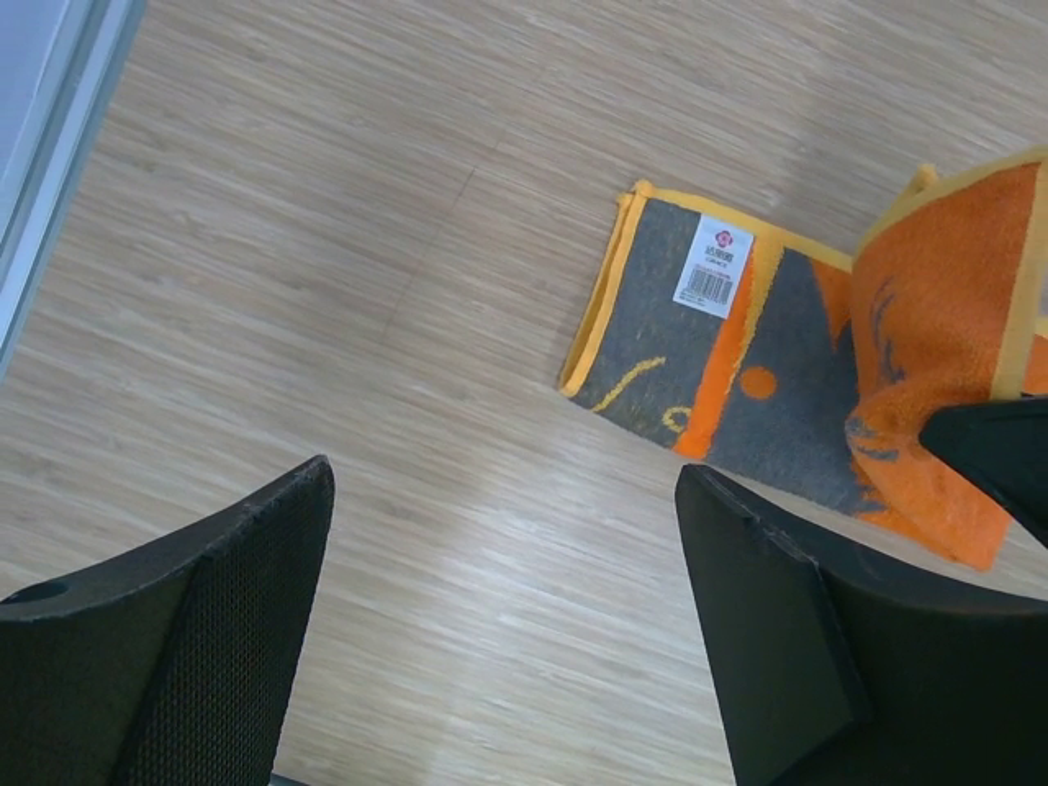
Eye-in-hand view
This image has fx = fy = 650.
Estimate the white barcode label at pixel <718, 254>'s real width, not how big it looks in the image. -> 0.029 metres
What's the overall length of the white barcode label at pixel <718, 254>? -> 0.047 metres
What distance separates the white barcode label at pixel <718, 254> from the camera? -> 0.336 metres
